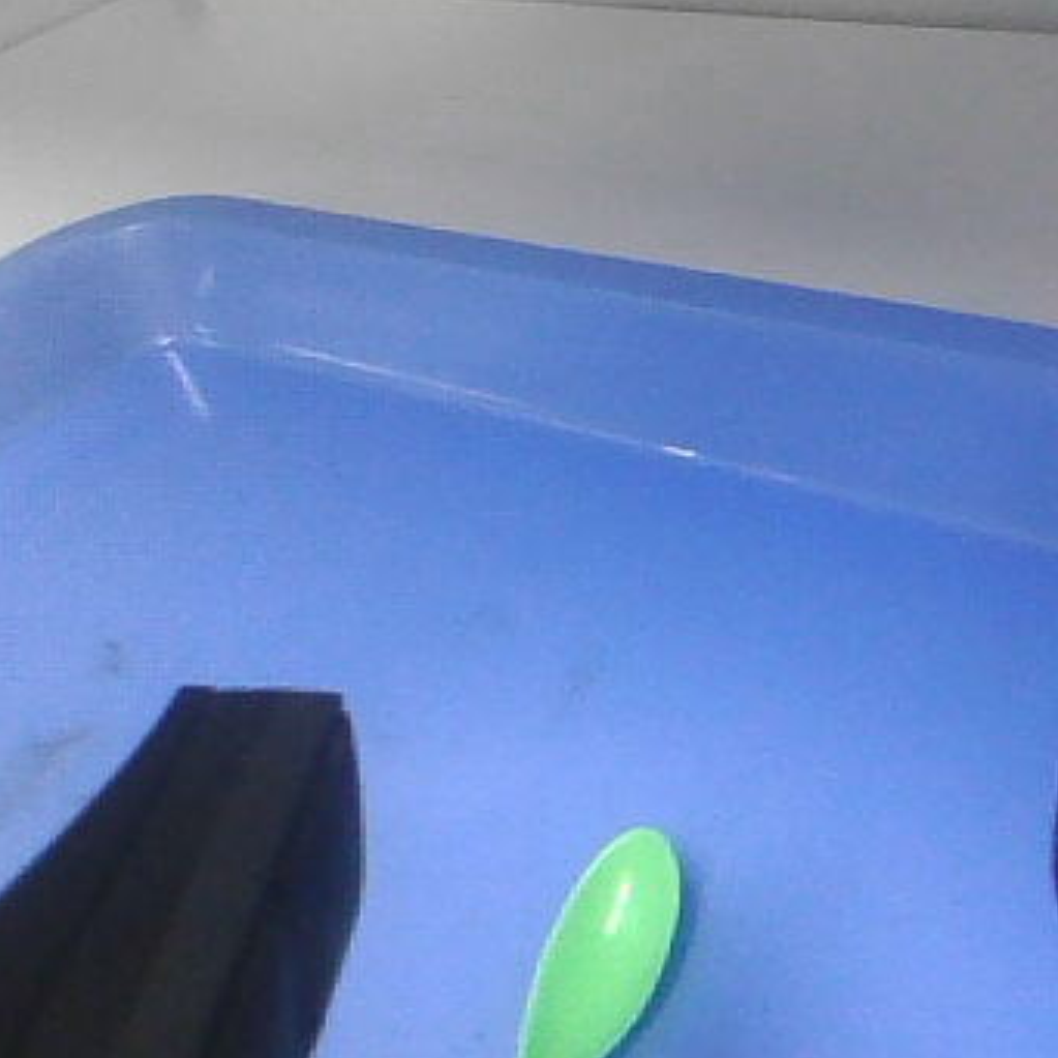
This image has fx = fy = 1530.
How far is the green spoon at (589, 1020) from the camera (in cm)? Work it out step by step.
Physical span ~ 1.3 cm
Edges: (533, 994), (623, 1036)
Span in the image = sqrt((623 - 533)**2 + (1036 - 994)**2) = 99 px
Depth = focal length * physical span / span in the image = 1530 * 1.3 / 99 = 20.1 cm
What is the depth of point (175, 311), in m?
0.370
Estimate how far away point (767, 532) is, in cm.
27.5
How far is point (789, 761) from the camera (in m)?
0.230
